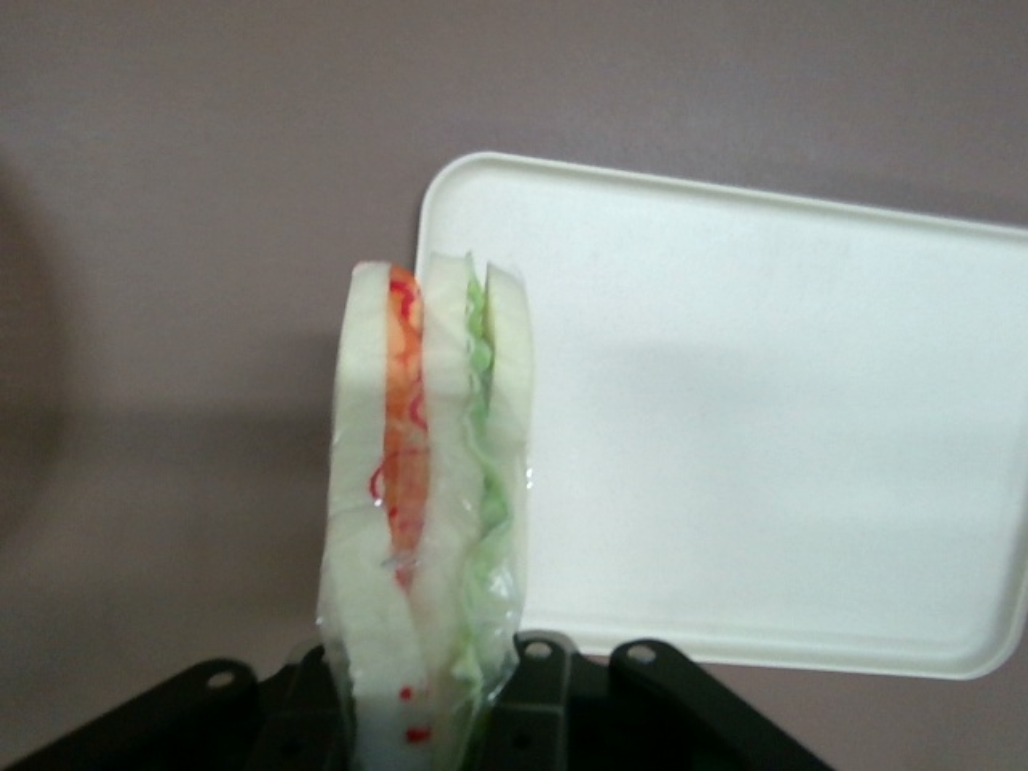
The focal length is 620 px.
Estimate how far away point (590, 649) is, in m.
0.365
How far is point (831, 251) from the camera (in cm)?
34.2
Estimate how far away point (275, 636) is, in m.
0.358
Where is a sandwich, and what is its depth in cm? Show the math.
Pixel: (423, 566)
Edge pixels: (329, 507), (522, 521)
Span in pixels = √((522 − 329)² + (521 − 507)²) = 194 px
Physical span ≈ 3.6 cm
Depth = focal length × physical span / span in pixels = 620 × 3.6 / 194 = 11.5 cm
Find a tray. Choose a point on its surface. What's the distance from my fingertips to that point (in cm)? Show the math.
Where the fingertips would meet: pixel (472, 593), depth ≈ 16.3 cm
Tray: pixel (779, 424), depth ≈ 35.4 cm
Forward = object depth − fingertip depth = 35.4 − 16.3 = 19.1 cm
Right of the fingertips ≈ 16.1 cm
Down from the fingertips ≈ -3.5 cm
Total distance = √(forward² + right² + down²) = √(19.1² + 16.1² + (-3.5)²) = 25.2 cm
